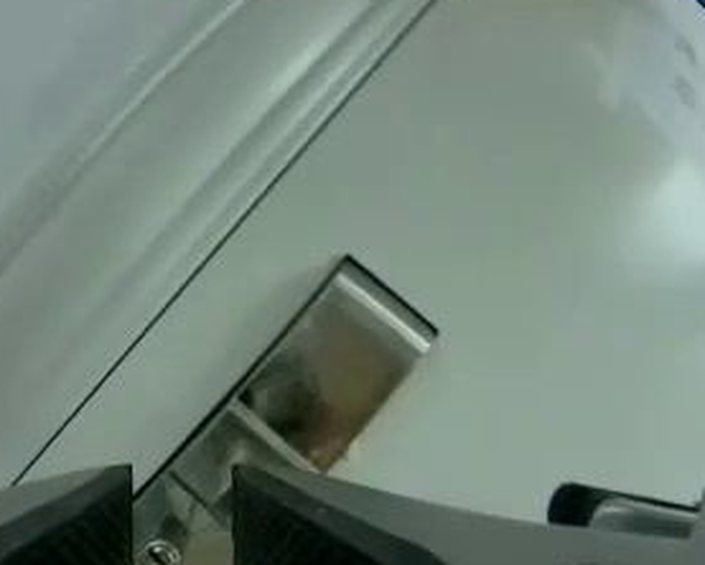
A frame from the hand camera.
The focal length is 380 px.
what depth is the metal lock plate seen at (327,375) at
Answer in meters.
I'd say 0.203 meters.
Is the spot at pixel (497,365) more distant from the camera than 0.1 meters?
Yes
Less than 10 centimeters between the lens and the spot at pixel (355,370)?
No
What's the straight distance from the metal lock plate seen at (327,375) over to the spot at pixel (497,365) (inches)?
About 4.1 inches apart.
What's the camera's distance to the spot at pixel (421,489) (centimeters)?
21.9 centimeters.
